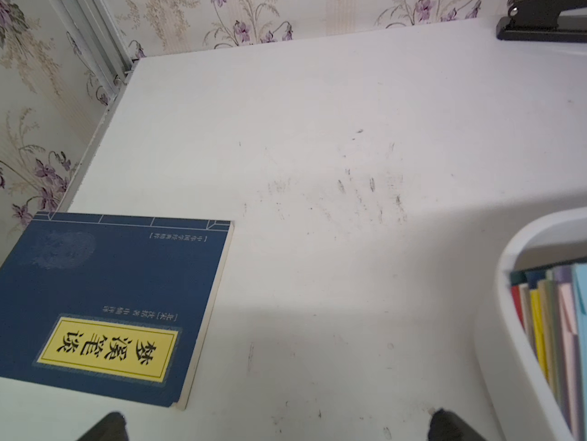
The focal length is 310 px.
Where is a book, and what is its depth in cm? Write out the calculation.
Position in the image: (89, 306)
Edge pixels: (65, 388), (96, 214)
Span in the image = √((96 - 65)² + (388 - 214)²) = 177 px
Actual span ≈ 13.6 cm
Depth = focal length · actual span / span in the image = 310 · 13.6 / 177 = 23.8 cm
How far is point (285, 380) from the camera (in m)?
0.187
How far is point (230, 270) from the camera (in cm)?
23.2
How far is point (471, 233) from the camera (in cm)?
21.9
